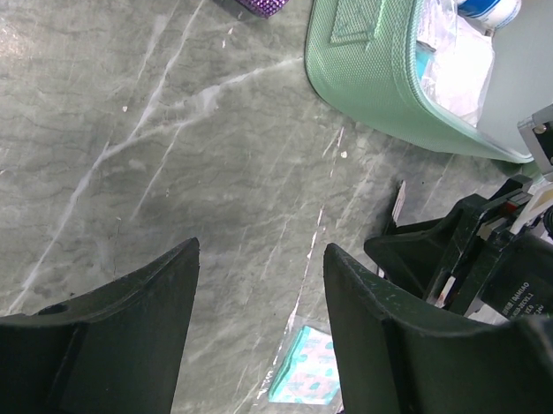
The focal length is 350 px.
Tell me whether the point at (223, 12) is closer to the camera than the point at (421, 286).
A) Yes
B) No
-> A) Yes
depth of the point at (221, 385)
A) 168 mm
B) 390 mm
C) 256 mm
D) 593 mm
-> C) 256 mm
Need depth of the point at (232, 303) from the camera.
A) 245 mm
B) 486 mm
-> A) 245 mm
